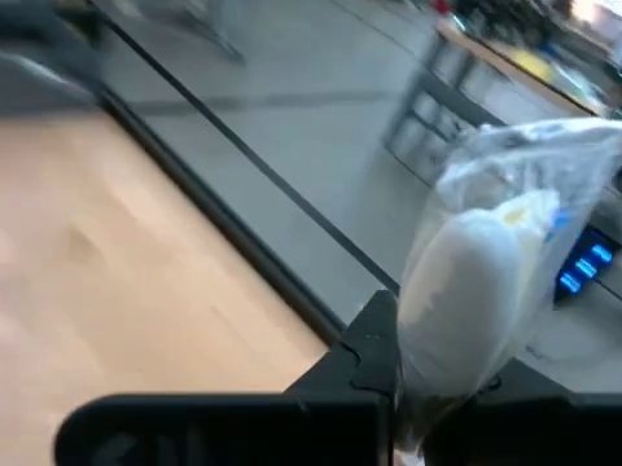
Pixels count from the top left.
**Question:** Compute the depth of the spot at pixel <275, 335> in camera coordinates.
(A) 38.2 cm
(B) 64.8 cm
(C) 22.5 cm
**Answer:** (A) 38.2 cm

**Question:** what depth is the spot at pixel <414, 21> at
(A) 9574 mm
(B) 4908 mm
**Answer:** (B) 4908 mm

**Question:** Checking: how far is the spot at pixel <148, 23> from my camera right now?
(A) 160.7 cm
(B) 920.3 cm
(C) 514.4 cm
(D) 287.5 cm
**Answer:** (D) 287.5 cm

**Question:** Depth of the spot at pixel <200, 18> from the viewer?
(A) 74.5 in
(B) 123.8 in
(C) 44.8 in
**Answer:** (B) 123.8 in

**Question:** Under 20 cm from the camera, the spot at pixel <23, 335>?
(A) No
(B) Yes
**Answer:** (A) No

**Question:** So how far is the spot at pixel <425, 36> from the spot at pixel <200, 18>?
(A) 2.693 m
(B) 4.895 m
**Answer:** (A) 2.693 m

